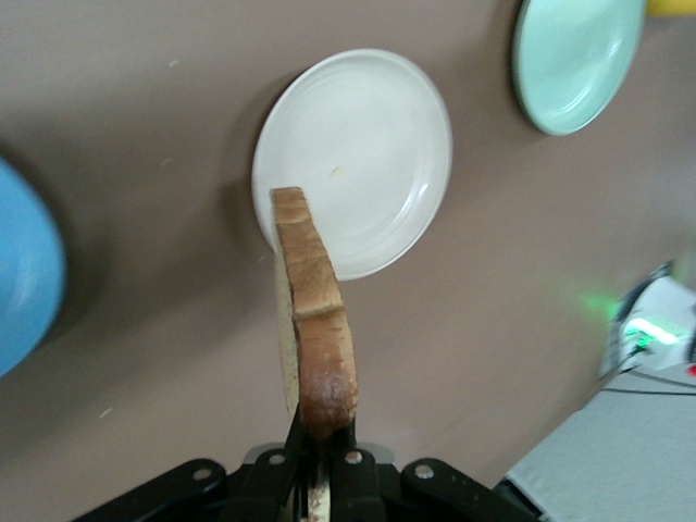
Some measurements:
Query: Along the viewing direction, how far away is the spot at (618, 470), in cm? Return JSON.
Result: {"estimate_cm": 105.4}
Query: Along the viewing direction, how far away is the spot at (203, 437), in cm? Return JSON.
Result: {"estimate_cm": 42.1}
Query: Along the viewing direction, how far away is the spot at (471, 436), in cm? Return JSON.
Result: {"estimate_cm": 71.8}
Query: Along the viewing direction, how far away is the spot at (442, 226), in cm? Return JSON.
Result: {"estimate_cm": 48.4}
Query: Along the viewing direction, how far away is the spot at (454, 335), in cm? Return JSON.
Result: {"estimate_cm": 57.8}
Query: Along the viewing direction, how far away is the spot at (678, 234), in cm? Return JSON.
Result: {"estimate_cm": 85.6}
